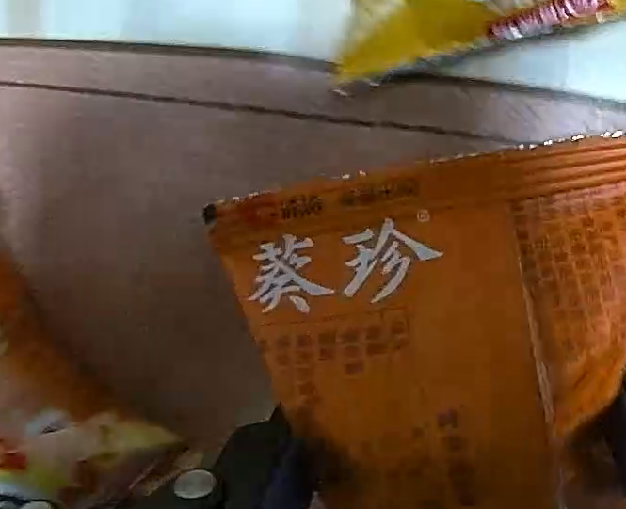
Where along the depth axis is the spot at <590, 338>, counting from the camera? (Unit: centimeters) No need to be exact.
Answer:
approx. 9 centimeters
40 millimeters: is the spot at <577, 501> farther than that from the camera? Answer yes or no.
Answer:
yes
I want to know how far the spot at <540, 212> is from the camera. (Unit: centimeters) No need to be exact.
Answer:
approx. 8 centimeters
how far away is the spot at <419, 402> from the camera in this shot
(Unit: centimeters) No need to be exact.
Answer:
approx. 9 centimeters
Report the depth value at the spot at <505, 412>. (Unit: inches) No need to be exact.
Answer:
approx. 3 inches
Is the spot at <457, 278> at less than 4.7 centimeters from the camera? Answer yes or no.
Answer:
no
